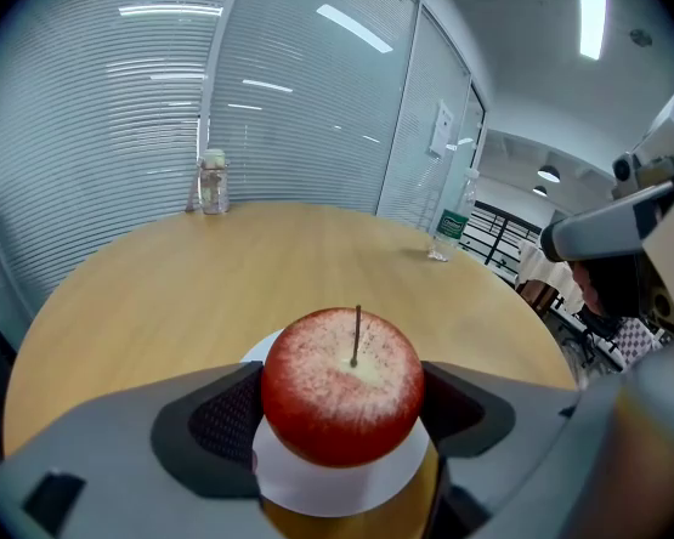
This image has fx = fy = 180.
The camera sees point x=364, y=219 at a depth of 628 mm.
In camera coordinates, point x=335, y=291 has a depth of 245 mm.
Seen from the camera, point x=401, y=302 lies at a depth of 244 mm.
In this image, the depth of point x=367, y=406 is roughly 62 mm.
